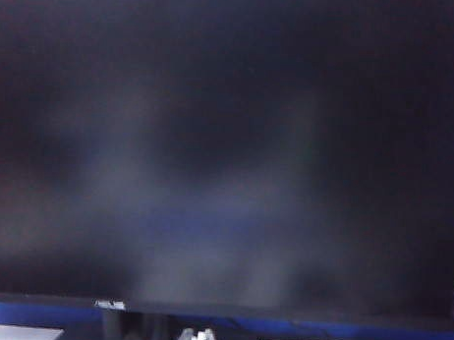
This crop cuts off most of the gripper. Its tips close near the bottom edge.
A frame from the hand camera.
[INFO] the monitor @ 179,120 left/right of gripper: Left
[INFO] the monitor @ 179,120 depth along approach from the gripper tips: 26.2 centimetres
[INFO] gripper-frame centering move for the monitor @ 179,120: Left: 4.4 centimetres, down: 7.8 centimetres
